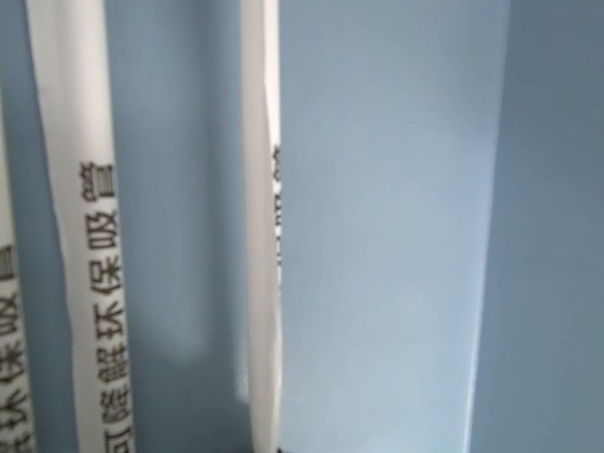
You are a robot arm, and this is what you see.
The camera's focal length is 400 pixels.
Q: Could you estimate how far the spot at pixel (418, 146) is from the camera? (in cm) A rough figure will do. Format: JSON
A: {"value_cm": 12}
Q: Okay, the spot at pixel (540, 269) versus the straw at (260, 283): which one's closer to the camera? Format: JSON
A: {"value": "straw at (260, 283)"}
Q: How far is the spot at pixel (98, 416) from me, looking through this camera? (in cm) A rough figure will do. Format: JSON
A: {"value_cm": 6}
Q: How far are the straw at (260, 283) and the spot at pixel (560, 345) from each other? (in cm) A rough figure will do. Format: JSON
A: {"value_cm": 10}
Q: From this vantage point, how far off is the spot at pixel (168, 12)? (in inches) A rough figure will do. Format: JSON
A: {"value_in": 3}
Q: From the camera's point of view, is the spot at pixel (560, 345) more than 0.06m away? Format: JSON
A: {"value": true}
